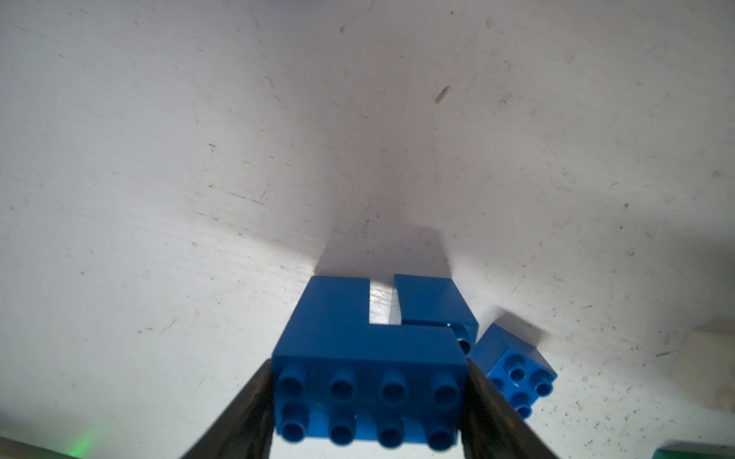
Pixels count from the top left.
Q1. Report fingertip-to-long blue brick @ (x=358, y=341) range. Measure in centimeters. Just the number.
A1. 1.6

